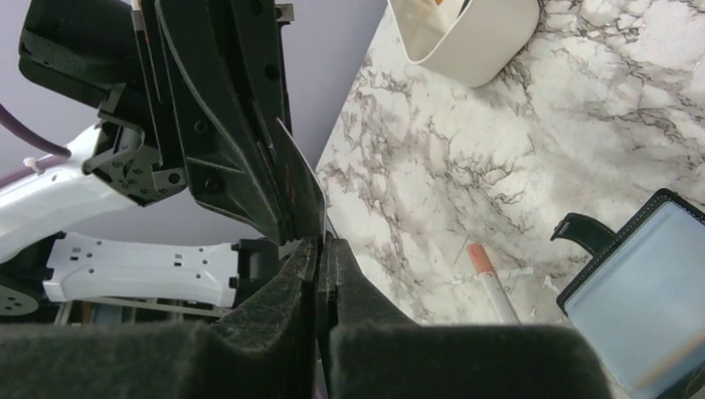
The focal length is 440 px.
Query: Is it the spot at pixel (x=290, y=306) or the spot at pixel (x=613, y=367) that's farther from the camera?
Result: spot at pixel (x=613, y=367)
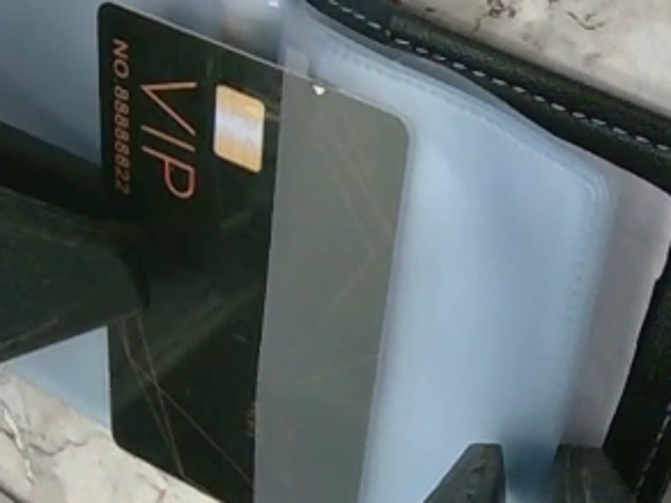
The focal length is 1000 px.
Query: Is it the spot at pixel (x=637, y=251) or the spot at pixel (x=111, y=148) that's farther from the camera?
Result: spot at pixel (x=111, y=148)
